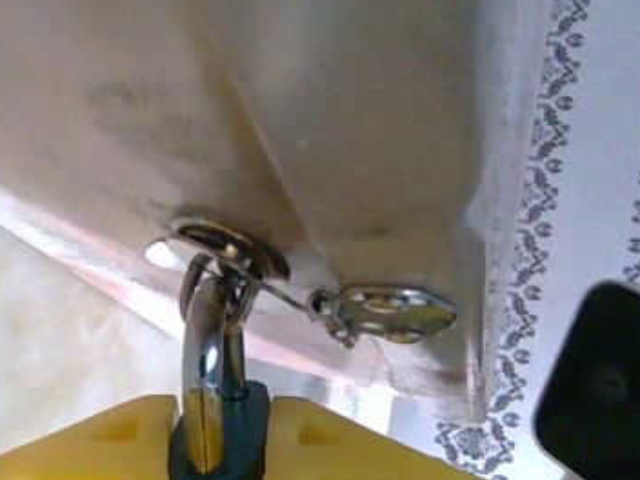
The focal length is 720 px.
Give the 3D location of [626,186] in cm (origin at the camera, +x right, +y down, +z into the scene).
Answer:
(27.1, -5.0, 68.2)

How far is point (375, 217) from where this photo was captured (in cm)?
6.7

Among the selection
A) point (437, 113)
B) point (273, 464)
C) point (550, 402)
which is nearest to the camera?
point (437, 113)

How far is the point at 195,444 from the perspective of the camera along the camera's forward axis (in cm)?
7.6

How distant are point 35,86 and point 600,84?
2.279ft

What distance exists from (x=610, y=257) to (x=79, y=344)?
2.007 feet

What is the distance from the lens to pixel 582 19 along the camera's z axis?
0.69 meters

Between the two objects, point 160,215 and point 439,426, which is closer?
point 160,215

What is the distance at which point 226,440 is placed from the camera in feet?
0.25

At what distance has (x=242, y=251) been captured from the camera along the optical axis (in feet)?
0.27

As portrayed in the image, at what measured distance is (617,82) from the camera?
68.3 centimetres

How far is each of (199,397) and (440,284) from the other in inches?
1.12

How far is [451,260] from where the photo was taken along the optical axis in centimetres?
7.3

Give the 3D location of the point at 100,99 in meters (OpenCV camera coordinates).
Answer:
(-0.020, -0.013, 0.063)

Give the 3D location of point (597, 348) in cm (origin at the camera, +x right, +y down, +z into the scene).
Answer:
(5.9, 2.3, 16.6)

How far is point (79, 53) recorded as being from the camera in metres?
0.06

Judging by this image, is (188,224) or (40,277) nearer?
(188,224)

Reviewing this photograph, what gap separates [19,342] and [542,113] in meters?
0.64

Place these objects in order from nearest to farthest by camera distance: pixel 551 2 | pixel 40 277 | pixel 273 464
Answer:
1. pixel 273 464
2. pixel 40 277
3. pixel 551 2

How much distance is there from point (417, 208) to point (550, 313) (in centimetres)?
67.1

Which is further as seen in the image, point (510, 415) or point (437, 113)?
point (510, 415)

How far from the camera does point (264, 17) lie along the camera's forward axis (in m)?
0.05

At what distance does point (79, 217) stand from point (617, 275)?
66.0 centimetres
